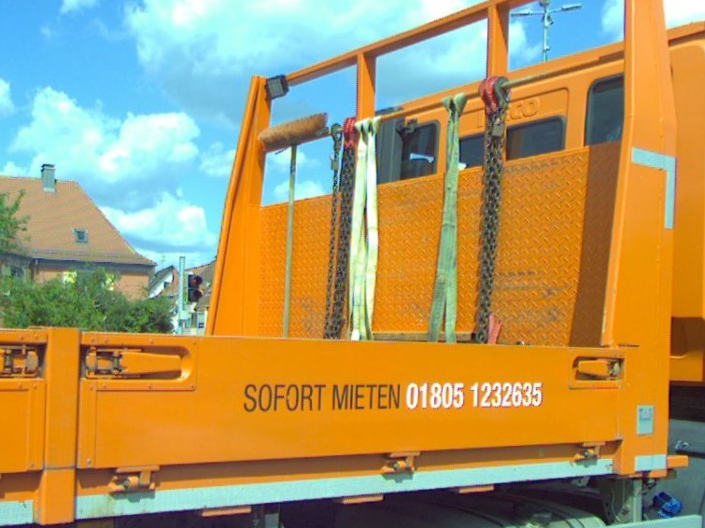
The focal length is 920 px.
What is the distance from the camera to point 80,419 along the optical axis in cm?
194

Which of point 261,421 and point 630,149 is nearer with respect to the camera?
point 261,421

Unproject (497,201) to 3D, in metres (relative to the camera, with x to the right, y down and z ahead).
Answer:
(0.59, -0.25, 4.16)

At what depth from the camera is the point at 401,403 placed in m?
2.68

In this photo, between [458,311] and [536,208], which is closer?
[536,208]

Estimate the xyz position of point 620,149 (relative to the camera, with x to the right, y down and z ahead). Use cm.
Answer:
(92, -38, 360)

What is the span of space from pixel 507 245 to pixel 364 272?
0.84 metres

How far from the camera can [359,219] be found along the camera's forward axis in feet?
15.5

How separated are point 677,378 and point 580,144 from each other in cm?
113

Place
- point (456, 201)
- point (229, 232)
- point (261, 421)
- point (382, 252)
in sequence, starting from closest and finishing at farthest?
point (261, 421) → point (456, 201) → point (382, 252) → point (229, 232)

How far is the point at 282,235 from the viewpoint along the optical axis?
526 centimetres

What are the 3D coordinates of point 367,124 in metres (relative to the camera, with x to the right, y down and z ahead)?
(0.06, -0.66, 4.79)

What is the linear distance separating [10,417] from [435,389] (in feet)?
4.36

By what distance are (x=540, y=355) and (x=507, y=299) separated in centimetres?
28

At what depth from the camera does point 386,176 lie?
509 cm

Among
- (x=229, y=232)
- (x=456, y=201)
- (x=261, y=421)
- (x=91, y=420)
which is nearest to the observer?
(x=91, y=420)

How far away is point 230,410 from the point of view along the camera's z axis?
2.28 metres

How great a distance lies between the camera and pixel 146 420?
2.11 meters

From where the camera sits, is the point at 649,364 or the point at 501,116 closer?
the point at 501,116

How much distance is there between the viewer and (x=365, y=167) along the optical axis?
17.6 feet

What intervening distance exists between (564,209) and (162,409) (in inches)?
88.8

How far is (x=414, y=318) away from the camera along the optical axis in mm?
4466

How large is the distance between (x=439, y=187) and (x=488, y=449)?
164 centimetres
